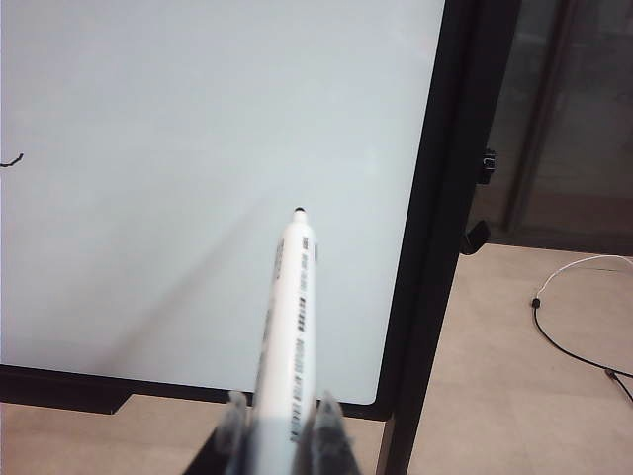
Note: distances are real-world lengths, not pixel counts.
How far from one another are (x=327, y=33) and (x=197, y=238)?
16.8 centimetres

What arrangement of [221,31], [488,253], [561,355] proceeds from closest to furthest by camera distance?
[221,31]
[561,355]
[488,253]

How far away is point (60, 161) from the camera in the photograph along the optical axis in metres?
0.31

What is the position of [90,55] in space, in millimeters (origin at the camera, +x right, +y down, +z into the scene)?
(-142, -110, 276)

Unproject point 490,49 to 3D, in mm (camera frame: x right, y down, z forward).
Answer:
(90, -99, 241)

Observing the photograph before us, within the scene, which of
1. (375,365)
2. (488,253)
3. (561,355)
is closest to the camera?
(375,365)

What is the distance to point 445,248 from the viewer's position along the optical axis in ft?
0.98

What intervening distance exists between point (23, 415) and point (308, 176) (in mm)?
1320

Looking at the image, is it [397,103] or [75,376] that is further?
[75,376]

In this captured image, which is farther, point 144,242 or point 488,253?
point 488,253

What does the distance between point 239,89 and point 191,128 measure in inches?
1.66

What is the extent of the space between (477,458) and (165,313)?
1045 millimetres

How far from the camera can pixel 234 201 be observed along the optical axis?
0.31m

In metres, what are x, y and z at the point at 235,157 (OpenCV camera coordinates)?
(-0.057, -0.052, 0.298)

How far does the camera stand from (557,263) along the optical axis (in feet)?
6.78

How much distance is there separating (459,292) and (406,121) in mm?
1628

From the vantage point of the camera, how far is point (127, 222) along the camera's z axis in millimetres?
328

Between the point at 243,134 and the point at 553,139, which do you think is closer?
the point at 243,134

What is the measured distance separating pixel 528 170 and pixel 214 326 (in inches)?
77.33

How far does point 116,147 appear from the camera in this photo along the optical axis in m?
0.30

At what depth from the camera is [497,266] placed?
6.576 feet

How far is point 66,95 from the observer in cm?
28.9

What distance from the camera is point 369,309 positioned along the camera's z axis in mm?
344
